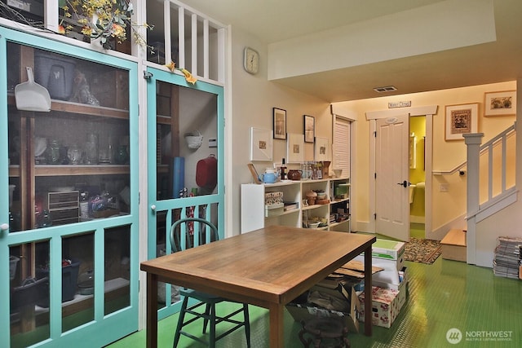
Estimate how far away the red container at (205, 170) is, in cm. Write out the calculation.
Opposite edges: (212, 155), (212, 189)
Physical size ≈ 32.5 cm
Size in pixels = 189 - 155 = 34 px
Focal length ≈ 340 px
Depth = focal length · physical size / size in pixels = 340 · 32.5 / 34 = 325.0 cm
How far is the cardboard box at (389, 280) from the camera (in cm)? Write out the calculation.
Opposite edges: (372, 283), (407, 277)
Physical size ≈ 31.8 cm
Size in pixels = √((407 - 372)² + (283 - 277)²) = 36 px
Depth = focal length · physical size / size in pixels = 340 · 31.8 / 36 = 300.3 cm
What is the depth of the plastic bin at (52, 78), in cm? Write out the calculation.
Opposite edges: (54, 53), (54, 99)
Physical size ≈ 29.0 cm
Size in pixels = 99 - 53 = 46 px
Depth = focal length · physical size / size in pixels = 340 · 29.0 / 46 = 214.3 cm
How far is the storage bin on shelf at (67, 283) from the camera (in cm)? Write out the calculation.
Opposite edges: (65, 259), (65, 302)
Physical size ≈ 28.7 cm
Size in pixels = 302 - 259 = 43 px
Depth = focal length · physical size / size in pixels = 340 · 28.7 / 43 = 226.9 cm
